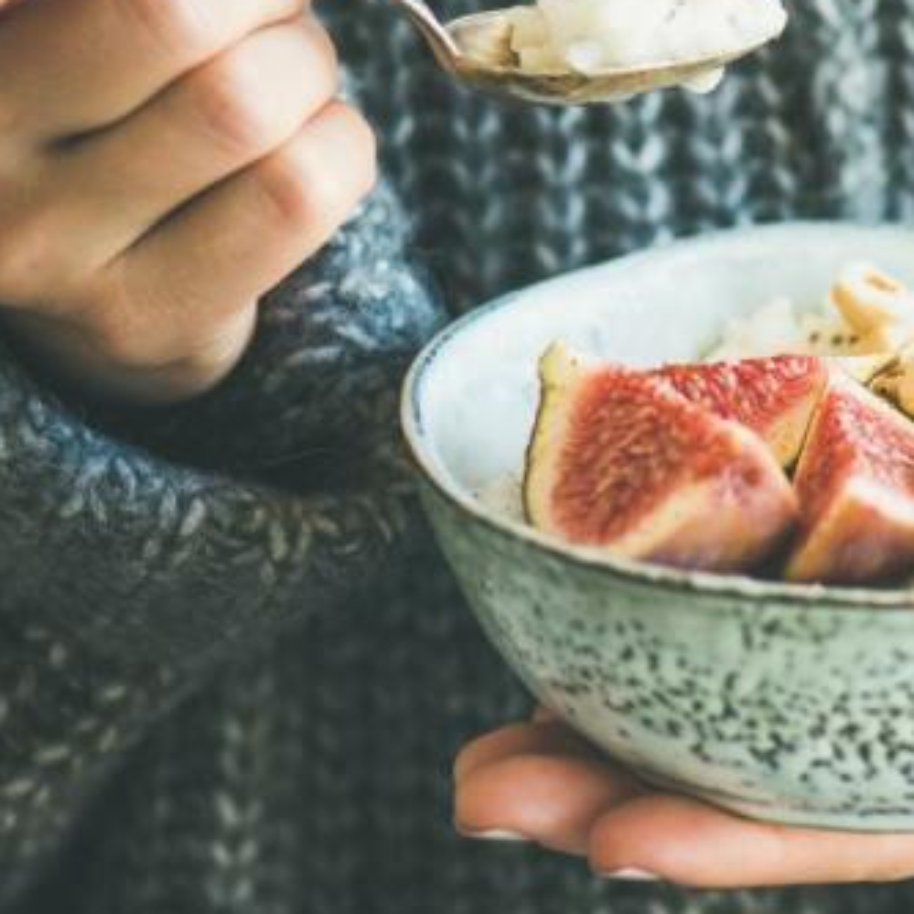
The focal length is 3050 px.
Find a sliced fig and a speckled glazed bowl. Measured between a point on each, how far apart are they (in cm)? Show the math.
Sliced fig: at (649, 470), depth: about 47.1 cm
Speckled glazed bowl: at (865, 654), depth: about 44.1 cm
Difference across the image: about 4.2 cm
Depth difference = 47.1 - 44.1 = 3.0 cm
Straight-line distance = sqrt(difference across the image^2 + depth difference^2) = sqrt(4.2^2 + 3.0^2) = 5.2 cm
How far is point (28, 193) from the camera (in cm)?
47.3
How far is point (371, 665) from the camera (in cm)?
63.0
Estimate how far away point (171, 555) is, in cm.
51.3
